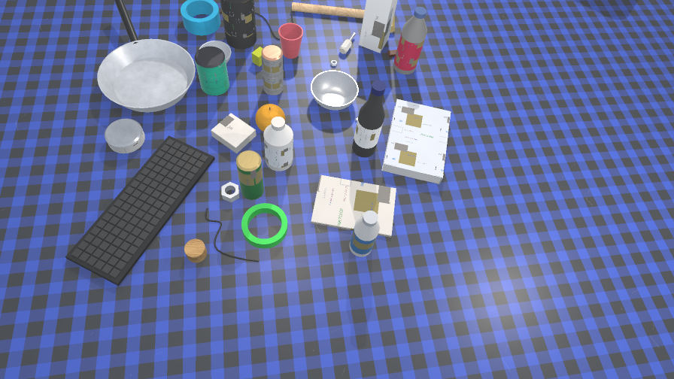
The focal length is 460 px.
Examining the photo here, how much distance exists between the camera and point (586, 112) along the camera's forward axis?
1321mm

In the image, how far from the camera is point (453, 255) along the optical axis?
1059 mm

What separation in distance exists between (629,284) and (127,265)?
3.662ft

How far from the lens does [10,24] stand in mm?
1286

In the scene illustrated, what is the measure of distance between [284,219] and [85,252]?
0.420 metres

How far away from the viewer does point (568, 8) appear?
5.091 ft

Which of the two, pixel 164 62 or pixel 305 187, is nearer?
pixel 305 187

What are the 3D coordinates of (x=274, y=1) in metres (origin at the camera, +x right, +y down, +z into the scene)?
(-0.192, -0.582, 1.433)

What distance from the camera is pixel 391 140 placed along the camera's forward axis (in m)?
1.167

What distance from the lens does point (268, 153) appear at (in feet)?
3.531

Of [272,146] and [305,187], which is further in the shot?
[305,187]

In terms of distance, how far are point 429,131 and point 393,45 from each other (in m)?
0.349

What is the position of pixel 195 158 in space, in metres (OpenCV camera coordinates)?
(-0.338, -0.075, 1.108)

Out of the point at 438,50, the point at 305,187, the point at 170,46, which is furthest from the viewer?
the point at 438,50

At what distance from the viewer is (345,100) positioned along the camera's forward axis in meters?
1.254

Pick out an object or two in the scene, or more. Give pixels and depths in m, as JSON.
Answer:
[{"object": "screwdriver", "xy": [346, 45], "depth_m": 1.331}, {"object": "cylinder", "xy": [195, 250], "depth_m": 0.974}, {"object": "bottle", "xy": [411, 43], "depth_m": 1.231}]

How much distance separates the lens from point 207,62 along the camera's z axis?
44.72 inches

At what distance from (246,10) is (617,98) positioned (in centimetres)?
109.4
